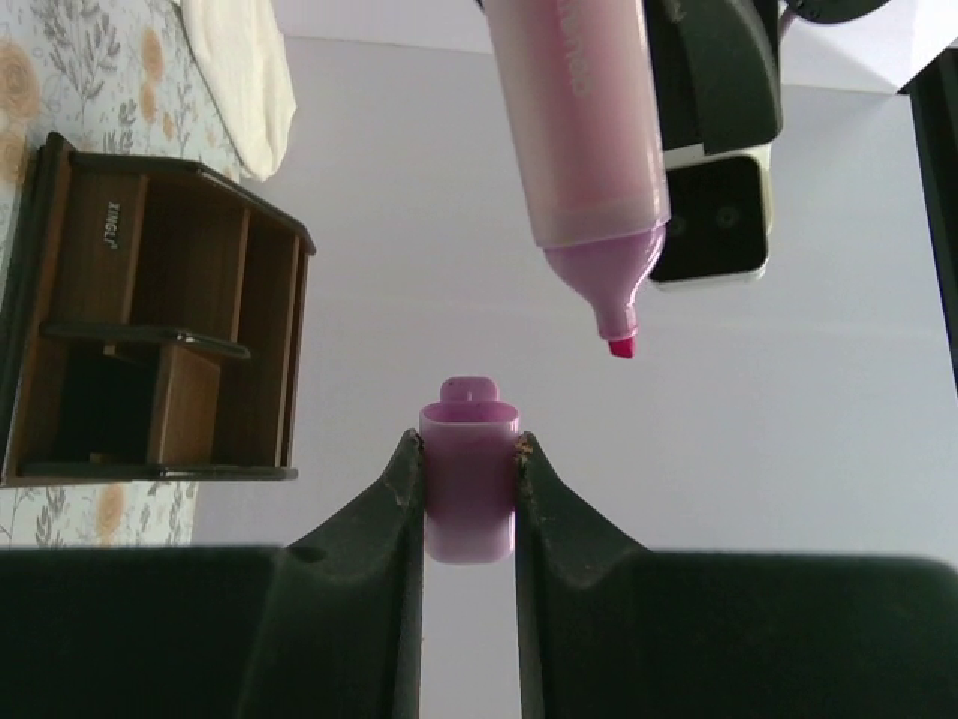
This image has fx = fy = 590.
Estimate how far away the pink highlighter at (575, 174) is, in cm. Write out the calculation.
Physical size: about 2.3 cm
Endpoints: (524, 186), (662, 156)
Size in the image = sqrt((662 - 524)^2 + (186 - 156)^2) = 141 px
Depth = focal length * physical size / size in the image = 590 * 2.3 / 141 = 9.6 cm
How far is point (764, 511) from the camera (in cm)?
71.1
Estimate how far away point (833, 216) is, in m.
0.838
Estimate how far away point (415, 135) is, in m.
0.796
